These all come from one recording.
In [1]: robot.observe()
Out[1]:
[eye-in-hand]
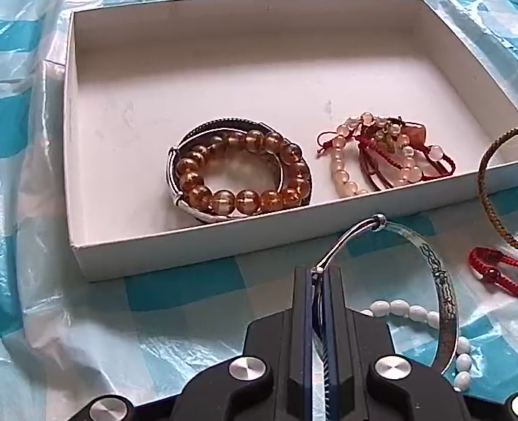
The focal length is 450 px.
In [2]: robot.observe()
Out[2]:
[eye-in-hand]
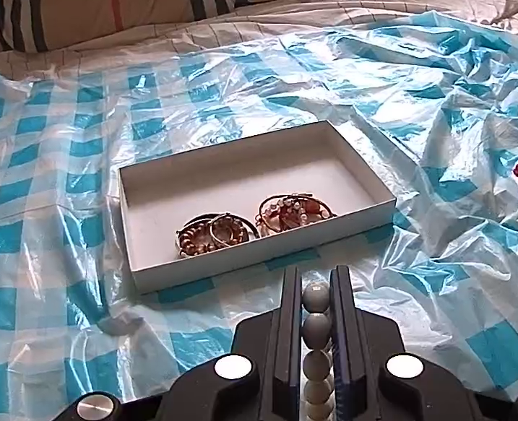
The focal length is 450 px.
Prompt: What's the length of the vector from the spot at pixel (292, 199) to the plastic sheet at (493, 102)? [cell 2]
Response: approximately 420 millimetres

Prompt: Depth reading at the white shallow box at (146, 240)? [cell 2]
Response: approximately 496 millimetres

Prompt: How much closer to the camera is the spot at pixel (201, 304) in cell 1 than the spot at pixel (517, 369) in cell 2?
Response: 102 millimetres

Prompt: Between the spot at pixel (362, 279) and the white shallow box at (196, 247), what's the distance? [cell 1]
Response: approximately 85 millimetres

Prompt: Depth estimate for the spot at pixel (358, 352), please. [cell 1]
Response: approximately 87 millimetres

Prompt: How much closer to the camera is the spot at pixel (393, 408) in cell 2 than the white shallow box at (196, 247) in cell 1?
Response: 129 millimetres

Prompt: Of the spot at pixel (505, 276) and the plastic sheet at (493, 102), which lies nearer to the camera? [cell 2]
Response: the spot at pixel (505, 276)

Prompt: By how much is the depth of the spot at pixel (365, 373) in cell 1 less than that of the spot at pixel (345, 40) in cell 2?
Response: 826 millimetres

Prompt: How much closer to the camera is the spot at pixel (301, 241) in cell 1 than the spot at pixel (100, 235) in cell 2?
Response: 280 millimetres

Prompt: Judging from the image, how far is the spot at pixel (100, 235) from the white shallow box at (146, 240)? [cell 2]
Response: approximately 62 millimetres

